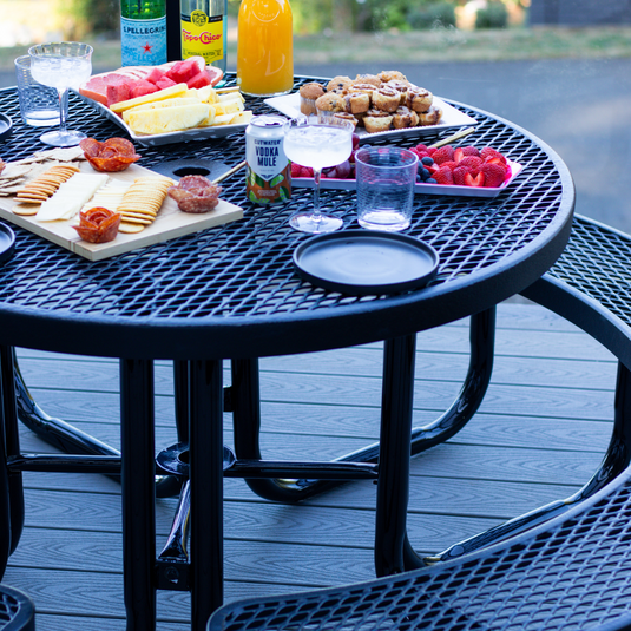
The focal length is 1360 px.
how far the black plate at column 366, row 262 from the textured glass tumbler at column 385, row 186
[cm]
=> 14.0 cm
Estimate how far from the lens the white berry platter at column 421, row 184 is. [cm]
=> 196.0 cm
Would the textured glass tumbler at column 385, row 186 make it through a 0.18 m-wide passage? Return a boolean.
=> true
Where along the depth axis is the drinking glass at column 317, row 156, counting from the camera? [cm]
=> 183.2 cm
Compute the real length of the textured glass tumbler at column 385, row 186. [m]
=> 0.112 m
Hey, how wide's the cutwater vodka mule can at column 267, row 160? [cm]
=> 5.5 cm
